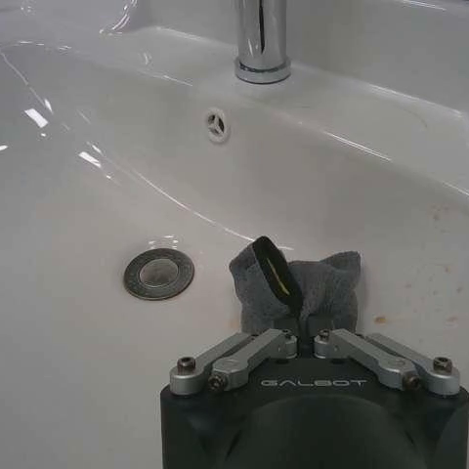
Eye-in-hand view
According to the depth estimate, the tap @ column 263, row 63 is thirty-two centimetres from the camera.
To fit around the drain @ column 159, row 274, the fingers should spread six centimetres.
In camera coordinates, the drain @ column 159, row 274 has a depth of thirty-three centimetres.
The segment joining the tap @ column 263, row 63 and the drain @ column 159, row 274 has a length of twenty centimetres.
